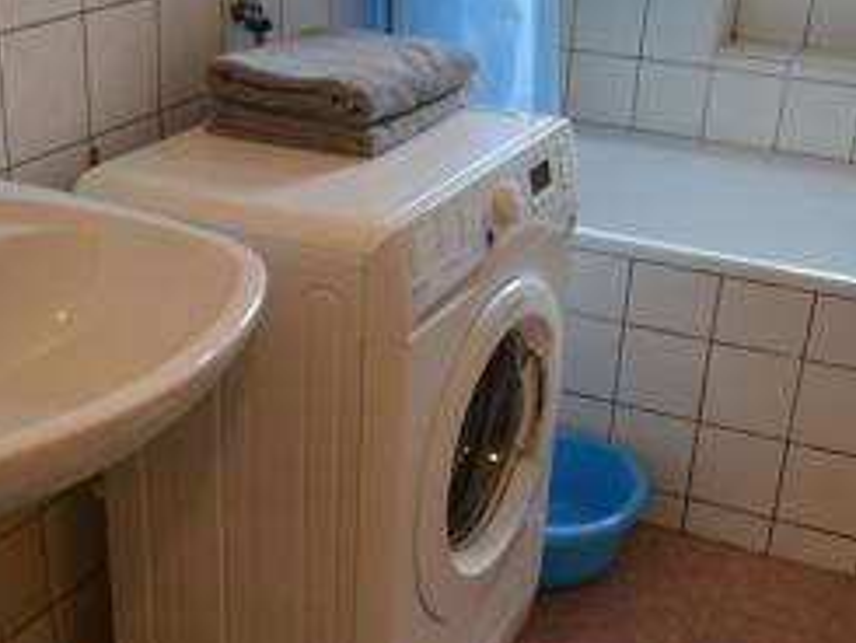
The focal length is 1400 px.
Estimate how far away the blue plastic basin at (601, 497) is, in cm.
253.7
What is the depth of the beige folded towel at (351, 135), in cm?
178.3
